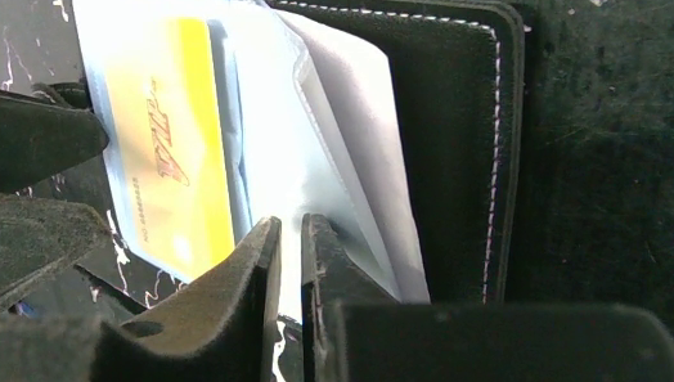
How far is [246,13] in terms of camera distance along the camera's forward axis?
13.1cm

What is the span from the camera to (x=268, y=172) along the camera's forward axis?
0.148 meters

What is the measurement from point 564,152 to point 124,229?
0.515 feet

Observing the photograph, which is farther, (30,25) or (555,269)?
(30,25)

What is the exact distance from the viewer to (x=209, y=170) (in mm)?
158

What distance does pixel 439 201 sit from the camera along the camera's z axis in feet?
0.415

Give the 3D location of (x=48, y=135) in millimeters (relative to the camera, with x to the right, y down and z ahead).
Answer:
(-96, -18, 180)

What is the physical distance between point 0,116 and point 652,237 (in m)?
0.181

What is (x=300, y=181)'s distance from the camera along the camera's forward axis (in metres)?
0.144

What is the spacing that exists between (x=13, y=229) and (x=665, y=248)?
0.141m

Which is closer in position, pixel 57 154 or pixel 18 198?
pixel 18 198

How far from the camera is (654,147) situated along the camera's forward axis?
9.7 cm

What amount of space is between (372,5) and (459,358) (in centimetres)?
9.8

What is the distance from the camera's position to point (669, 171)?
9.7cm

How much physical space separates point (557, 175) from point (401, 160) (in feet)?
0.109

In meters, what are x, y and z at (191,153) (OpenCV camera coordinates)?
(-0.042, -0.011, 0.160)

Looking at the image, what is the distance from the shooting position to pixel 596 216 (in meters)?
0.108

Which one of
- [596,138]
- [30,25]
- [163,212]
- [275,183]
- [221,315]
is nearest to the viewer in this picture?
[221,315]

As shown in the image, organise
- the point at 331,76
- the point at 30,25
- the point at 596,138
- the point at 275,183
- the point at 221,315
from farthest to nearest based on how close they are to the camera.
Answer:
the point at 30,25, the point at 275,183, the point at 331,76, the point at 596,138, the point at 221,315

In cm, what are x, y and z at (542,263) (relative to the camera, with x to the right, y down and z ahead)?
(4.3, 1.5, 11.9)

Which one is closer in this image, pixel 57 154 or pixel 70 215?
pixel 70 215

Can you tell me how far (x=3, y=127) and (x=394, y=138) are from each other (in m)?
0.130

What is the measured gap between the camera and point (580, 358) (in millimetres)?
33
